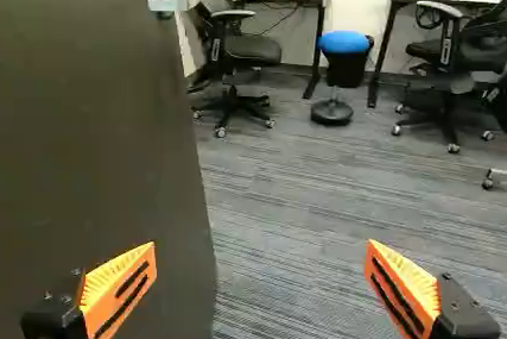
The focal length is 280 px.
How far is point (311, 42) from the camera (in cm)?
276.1
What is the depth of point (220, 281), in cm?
116.7
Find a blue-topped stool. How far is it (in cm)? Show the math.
Location: (343, 48)
Edge pixels: (336, 125), (346, 31)
Size in the image = sqrt((346 - 336)^2 + (125 - 31)^2) = 95 px
Actual size ≈ 61.5 cm
Distance = focal length * actual size / size in the image = 280 * 61.5 / 95 = 181.3 cm
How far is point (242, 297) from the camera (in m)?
1.116
